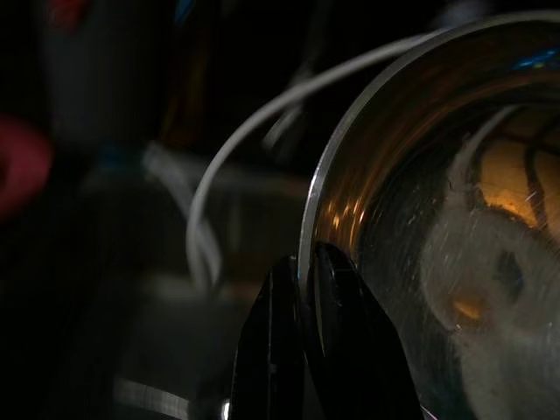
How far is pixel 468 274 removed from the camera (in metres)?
0.131

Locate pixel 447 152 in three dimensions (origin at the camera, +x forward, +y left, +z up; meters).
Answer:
(0.134, -0.065, 0.019)

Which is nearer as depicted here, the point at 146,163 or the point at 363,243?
the point at 363,243

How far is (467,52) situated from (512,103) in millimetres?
40

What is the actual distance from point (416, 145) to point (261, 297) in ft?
0.283

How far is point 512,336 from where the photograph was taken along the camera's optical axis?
5.02 inches

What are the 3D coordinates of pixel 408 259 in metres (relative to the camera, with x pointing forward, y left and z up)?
(0.132, -0.049, -0.021)

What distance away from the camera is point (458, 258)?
0.433 feet

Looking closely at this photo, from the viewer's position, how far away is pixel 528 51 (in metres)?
0.115

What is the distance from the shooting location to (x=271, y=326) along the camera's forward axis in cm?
7.5

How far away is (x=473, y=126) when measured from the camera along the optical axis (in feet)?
0.436

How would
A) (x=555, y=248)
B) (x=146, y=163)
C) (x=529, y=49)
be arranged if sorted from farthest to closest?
(x=146, y=163)
(x=555, y=248)
(x=529, y=49)

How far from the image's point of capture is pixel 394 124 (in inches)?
4.69

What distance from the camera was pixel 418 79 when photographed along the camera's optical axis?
0.357ft

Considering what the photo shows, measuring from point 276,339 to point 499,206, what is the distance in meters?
0.110

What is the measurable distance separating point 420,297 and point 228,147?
22.1cm

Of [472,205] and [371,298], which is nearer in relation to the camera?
[371,298]

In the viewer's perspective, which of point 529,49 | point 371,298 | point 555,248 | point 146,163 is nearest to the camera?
point 371,298

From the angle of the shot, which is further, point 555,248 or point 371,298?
point 555,248

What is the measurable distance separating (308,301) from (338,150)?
4.1cm

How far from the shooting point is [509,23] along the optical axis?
0.102 meters

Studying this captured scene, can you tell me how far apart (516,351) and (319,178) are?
101 mm

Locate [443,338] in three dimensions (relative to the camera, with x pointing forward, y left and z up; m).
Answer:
(0.129, -0.061, -0.050)
